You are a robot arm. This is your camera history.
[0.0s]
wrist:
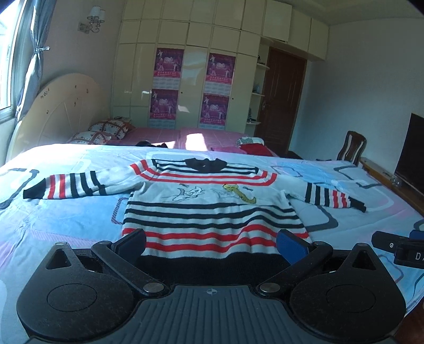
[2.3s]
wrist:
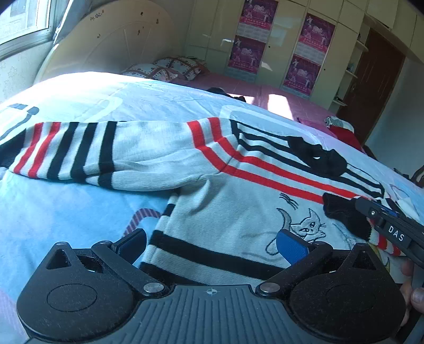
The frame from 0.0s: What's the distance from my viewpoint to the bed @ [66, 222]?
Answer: 33.8cm
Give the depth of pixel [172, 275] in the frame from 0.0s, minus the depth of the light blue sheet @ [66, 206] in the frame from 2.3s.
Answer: 12.6cm
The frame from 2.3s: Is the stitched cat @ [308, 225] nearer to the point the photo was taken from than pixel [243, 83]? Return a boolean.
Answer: True
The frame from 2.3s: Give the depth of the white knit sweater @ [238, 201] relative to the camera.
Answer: 21.1cm
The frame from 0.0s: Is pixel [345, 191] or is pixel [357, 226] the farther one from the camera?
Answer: Pixel [345, 191]
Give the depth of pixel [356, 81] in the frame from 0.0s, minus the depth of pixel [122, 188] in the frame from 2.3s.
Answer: 190.2cm
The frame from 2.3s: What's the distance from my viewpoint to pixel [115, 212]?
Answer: 17.4cm
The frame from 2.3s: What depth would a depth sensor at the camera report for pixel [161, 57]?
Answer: 163.3cm
